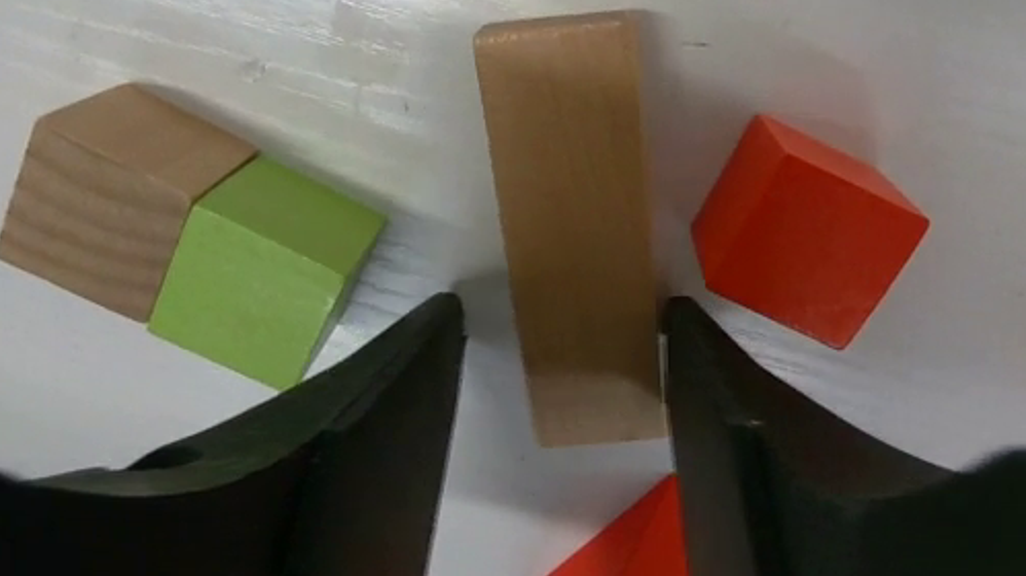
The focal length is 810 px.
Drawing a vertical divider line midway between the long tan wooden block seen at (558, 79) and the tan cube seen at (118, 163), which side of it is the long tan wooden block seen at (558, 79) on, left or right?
right
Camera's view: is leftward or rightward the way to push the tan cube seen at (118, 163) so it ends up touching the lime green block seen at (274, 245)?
rightward
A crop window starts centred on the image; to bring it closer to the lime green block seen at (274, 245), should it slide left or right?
left
